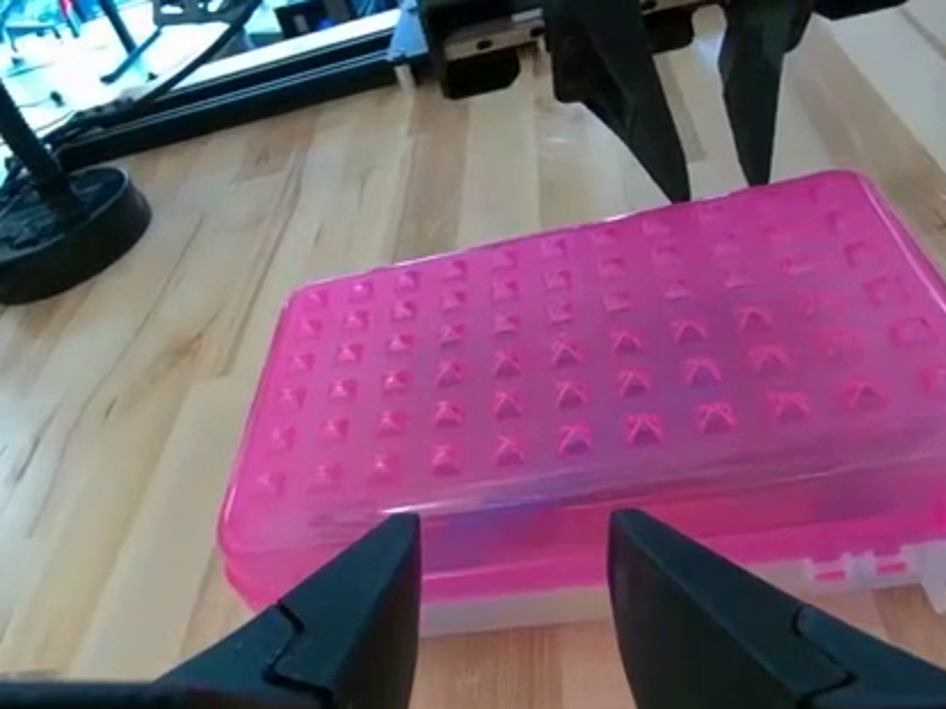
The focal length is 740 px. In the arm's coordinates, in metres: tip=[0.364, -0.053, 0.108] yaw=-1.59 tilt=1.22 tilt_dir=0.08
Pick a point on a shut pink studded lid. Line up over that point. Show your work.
Shut pink studded lid: at (631, 364)
Going straight down, the gripper lands: below the image
Error right in the image ≈ 0.029 m
Error up in the image ≈ 0.092 m
Image right, in the arm's axes = (cos(yaw), sin(yaw)) = (cos(-1.59), sin(-1.59)) = (-0.019, -1.000)
Image up, in the arm's axes = (-sin(yaw), cos(yaw)) = (1.000, -0.019)
Move = error right × image right + error up × image up = 0.029 × (-0.019, -1.000) + 0.092 × (1.000, -0.019) = (0.091, -0.031) m
Target = tip + move = (0.364, -0.053) + (0.091, -0.031) = (0.455, -0.084) m
Distance to move = √(0.091² + (-0.031)²) = 0.096 m
Lined up to begin with (within 0.02 m)? 0.096 ≥ 0.02, so no
